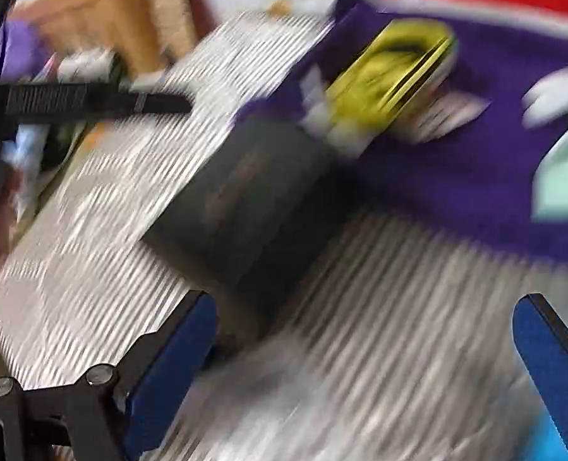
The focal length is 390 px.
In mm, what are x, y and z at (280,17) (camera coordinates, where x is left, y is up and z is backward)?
(15, 276, -457)

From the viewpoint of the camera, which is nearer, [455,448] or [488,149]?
[455,448]

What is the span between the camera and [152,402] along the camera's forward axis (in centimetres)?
8.1

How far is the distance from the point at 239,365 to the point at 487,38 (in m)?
0.34

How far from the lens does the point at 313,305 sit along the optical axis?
9.27 inches

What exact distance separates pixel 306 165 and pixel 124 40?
912 millimetres

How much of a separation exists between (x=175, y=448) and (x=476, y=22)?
0.42m

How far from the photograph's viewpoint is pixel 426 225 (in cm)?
23.3

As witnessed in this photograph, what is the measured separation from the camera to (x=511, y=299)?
193mm

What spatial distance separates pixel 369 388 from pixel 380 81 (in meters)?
0.21

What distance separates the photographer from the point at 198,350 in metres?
0.11

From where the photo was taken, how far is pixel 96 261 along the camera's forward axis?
0.32 metres

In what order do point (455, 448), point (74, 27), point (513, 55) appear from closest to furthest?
point (455, 448)
point (513, 55)
point (74, 27)

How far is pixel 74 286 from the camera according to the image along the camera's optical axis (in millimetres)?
313

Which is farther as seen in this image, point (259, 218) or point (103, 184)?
point (103, 184)

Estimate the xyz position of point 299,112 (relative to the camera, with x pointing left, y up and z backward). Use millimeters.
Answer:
(-11, 96, -308)

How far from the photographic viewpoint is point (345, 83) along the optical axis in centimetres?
27.3
